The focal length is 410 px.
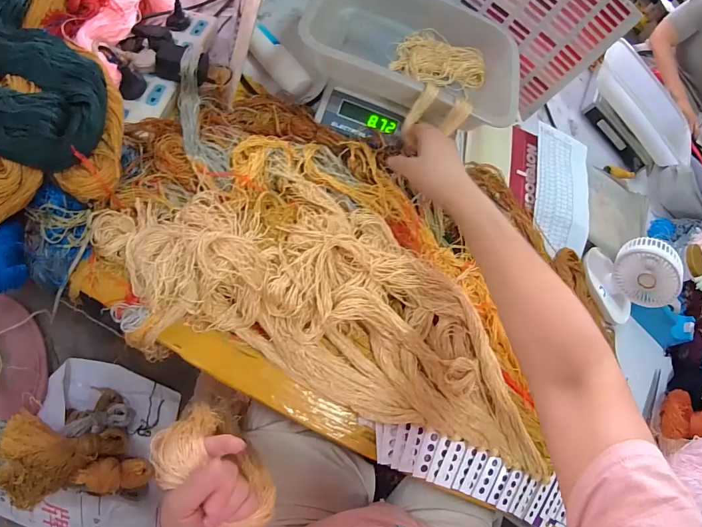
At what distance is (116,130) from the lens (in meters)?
0.355

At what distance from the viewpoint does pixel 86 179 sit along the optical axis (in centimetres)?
33.8

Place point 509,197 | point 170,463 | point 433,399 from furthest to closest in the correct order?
point 509,197 → point 433,399 → point 170,463

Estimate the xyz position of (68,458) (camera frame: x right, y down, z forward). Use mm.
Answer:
(-625, 442, 692)

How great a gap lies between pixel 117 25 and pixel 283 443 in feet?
1.928

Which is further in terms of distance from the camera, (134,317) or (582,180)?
(582,180)

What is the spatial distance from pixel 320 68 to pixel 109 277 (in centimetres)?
36.2

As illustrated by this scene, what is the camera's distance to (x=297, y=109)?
511 mm

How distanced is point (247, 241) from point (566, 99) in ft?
2.278

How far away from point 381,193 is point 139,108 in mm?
316

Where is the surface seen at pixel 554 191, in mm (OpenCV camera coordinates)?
(315, -110, 574)

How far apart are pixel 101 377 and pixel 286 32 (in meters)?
0.866

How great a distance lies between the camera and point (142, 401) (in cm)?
85.5

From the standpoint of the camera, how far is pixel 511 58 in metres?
0.494

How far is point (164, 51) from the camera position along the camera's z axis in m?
0.426

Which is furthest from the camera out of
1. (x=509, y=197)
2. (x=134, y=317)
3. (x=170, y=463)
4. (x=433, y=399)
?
(x=509, y=197)

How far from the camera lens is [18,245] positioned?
1.164 ft

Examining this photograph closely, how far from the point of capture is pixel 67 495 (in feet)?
2.420

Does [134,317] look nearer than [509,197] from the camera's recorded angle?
Yes

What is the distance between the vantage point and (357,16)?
1.723 ft

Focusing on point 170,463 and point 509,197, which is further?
point 509,197

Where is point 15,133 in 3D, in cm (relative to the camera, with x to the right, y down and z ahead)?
(-30.1, -12.3, 26.9)

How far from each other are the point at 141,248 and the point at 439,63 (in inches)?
17.85
